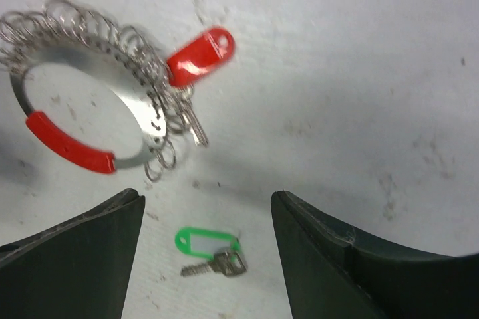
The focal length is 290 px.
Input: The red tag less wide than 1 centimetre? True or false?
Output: False
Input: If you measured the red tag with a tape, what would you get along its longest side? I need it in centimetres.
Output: 4.6 centimetres
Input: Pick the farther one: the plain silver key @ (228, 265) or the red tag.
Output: The plain silver key
